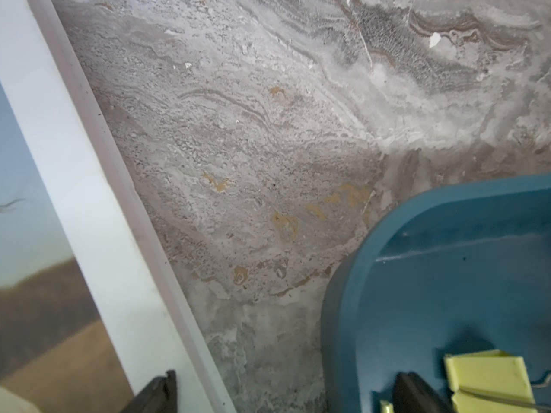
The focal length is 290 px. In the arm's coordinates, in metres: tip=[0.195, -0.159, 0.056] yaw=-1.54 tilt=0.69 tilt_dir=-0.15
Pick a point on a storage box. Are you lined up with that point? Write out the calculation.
Storage box: pixel (529, 268)
Spot straight below the gripper: (273, 346)
Offset right in the picture ≈ 0.144 m
Offset up in the picture ≈ 0.035 m
Picture right, in the arm's axes = (cos(yaw), sin(yaw)) = (cos(-1.54), sin(-1.54)) = (0.031, -1.000)
Picture up, in the arm's axes = (-sin(yaw), cos(yaw)) = (1.000, 0.031)
Move = offset right * picture right + offset up * picture up = 0.144 * (0.031, -1.000) + 0.035 * (1.000, 0.031) = (0.039, -0.143) m
New position = tip + move = (0.195, -0.159) + (0.039, -0.143) = (0.234, -0.302) m
Length of the move = sqrt(0.039^2 + (-0.143)^2) = 0.148 m
Lined up (within 0.02 m)? 0.148 >= 0.02, so no
